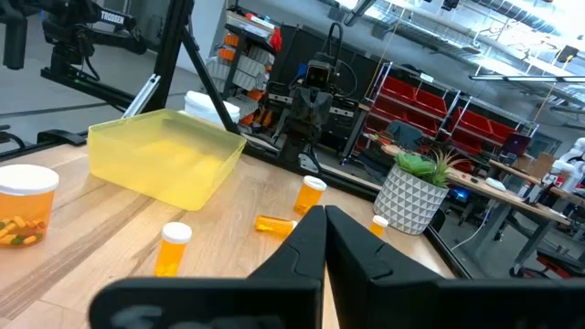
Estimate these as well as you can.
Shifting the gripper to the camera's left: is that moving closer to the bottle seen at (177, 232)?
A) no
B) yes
B)
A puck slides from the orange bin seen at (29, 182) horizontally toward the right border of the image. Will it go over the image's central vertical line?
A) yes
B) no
A)
